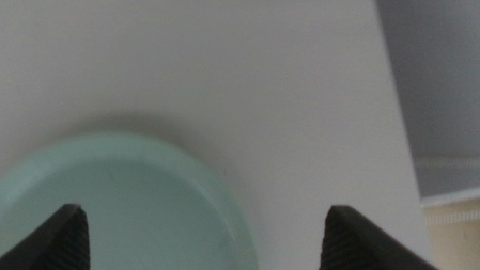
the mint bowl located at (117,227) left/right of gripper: left
